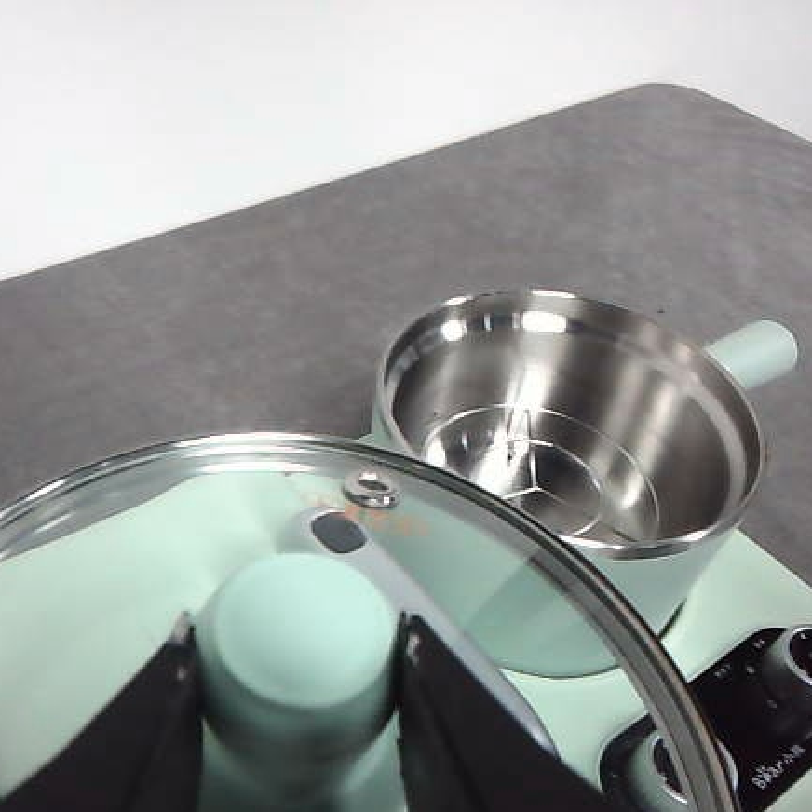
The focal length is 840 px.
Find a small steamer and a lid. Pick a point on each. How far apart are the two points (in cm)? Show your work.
Small steamer: at (565, 438), depth ~ 40.7 cm
Lid: at (250, 652), depth ~ 11.1 cm
Offset in the image plane ~ 13.8 cm
Depth offset = 40.7 - 11.1 = 29.6 cm
Straight-line distance = sqrt(offset in the image plane**2 + depth offset**2) = sqrt(13.8**2 + 29.6**2) = 32.7 cm
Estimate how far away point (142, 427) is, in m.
0.529
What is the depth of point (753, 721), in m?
0.344
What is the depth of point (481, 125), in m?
0.822
